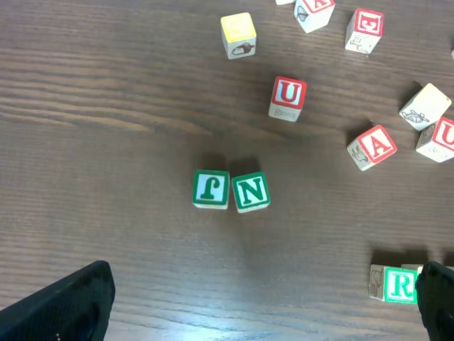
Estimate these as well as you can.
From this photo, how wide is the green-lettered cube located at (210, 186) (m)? 0.030
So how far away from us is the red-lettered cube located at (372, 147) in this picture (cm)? 28.5
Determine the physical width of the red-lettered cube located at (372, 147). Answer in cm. 4.0
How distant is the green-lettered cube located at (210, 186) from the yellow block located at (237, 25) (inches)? 6.4
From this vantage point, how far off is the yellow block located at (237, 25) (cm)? 30.3
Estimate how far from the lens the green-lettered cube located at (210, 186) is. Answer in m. 0.267
